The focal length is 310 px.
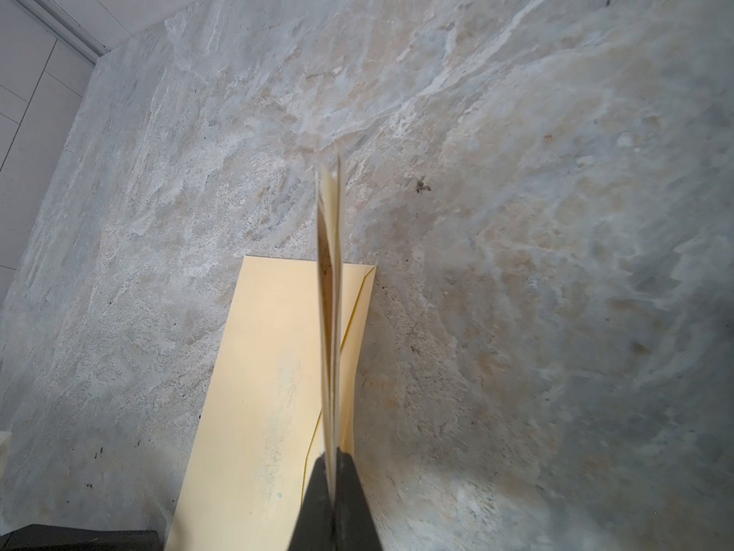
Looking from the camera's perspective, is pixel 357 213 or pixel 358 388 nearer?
pixel 358 388

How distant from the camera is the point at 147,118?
0.367 m

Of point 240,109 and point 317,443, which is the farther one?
point 240,109

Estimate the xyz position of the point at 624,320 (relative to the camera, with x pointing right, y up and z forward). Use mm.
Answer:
(105, -18, 140)

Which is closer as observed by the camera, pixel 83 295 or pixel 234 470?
pixel 234 470

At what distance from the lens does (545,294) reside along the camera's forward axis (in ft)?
0.501

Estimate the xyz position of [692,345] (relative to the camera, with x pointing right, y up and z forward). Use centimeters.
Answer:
(12.2, -2.5, 13.0)

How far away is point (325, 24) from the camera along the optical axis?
0.910 ft

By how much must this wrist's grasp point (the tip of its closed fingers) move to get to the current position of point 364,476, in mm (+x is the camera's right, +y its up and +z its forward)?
(10, -41, 64)

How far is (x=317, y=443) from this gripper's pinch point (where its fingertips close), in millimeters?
85

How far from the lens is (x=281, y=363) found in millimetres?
192

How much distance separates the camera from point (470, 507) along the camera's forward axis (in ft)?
0.447

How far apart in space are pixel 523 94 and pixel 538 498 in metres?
0.187

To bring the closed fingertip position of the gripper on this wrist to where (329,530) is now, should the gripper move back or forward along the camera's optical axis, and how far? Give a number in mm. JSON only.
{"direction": "back", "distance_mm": 27}

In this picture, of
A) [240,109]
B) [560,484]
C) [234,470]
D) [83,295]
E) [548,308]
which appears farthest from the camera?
[83,295]

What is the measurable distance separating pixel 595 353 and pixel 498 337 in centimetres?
3.6

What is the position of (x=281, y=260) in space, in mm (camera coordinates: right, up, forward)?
(-63, 9, 218)

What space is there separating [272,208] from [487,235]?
15.5 cm

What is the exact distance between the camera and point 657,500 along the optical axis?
119 mm

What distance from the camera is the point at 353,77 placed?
244 mm

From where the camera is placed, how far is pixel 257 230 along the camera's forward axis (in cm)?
23.7

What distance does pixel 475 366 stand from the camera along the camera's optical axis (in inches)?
6.04

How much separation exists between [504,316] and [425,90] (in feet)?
0.479

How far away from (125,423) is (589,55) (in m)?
0.388

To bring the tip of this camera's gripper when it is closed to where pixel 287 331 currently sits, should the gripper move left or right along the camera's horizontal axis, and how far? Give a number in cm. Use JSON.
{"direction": "left", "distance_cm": 4.2}

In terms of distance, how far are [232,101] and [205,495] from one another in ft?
1.038

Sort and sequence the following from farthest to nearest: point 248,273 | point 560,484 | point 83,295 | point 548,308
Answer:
1. point 83,295
2. point 248,273
3. point 548,308
4. point 560,484
